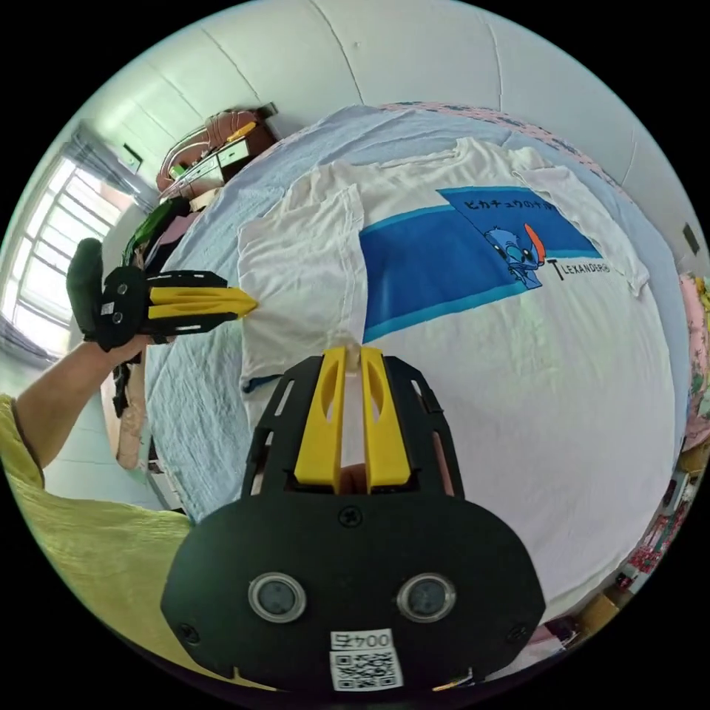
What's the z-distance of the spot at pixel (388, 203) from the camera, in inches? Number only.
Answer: 8.4
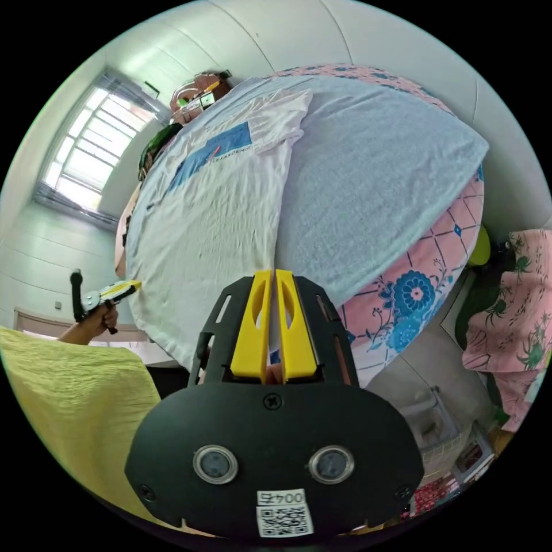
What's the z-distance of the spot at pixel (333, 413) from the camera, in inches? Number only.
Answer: 1.6
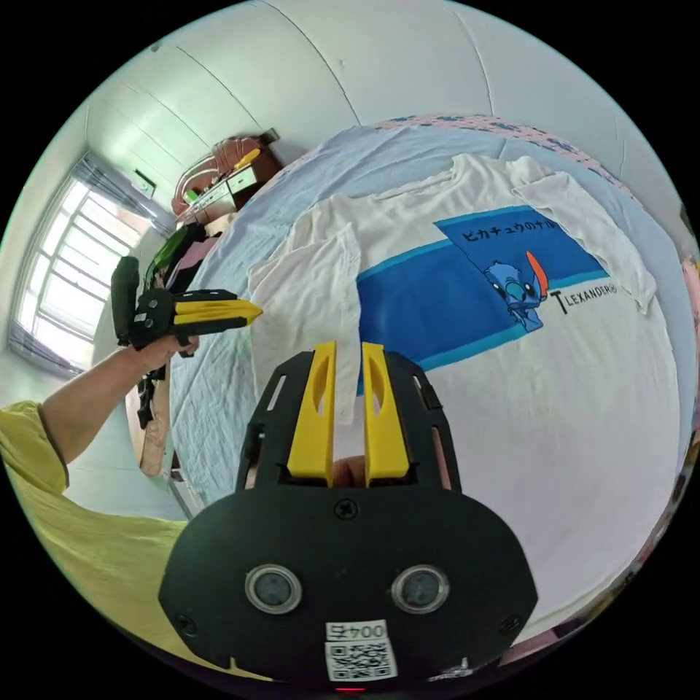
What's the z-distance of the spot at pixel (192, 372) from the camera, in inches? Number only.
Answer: 13.0
